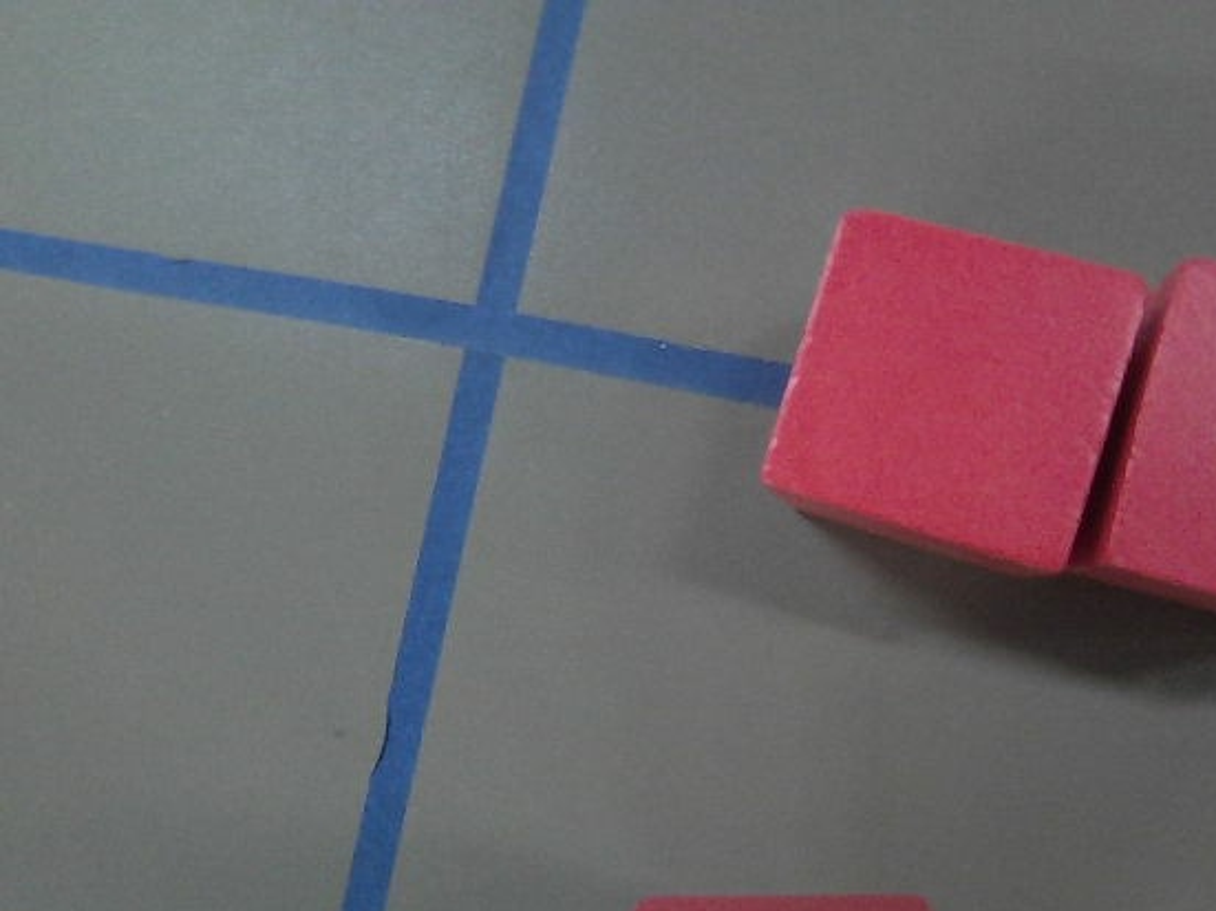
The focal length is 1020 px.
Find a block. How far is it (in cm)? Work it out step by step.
Pixel: (943, 420)
Opposite edges: (801, 343), (1106, 433)
Size in the image = sqrt((1106 - 801)^2 + (433 - 343)^2) = 318 px
Actual size ≈ 5.0 cm
Distance from the camera = focal length * actual size / size in the image = 1020 * 5.0 / 318 = 16.0 cm
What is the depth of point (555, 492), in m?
0.228
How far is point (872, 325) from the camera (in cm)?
16.7
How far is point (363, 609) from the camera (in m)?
0.235
